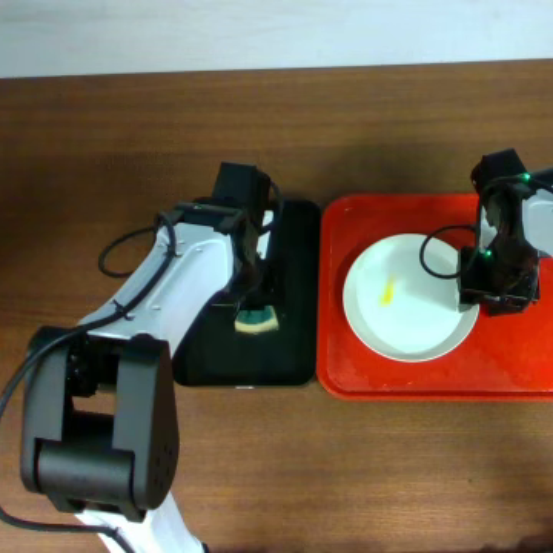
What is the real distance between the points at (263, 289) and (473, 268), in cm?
25.6
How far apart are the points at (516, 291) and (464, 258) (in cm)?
7.5
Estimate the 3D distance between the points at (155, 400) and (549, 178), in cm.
43.3
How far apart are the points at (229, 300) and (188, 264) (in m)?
0.249
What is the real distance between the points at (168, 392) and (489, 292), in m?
0.455
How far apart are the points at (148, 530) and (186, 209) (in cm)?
28.6
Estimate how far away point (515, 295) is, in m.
0.851
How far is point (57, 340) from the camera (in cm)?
47.6
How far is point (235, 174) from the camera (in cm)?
73.7
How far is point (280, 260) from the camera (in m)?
0.841
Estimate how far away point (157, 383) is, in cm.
47.0
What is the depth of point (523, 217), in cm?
69.6
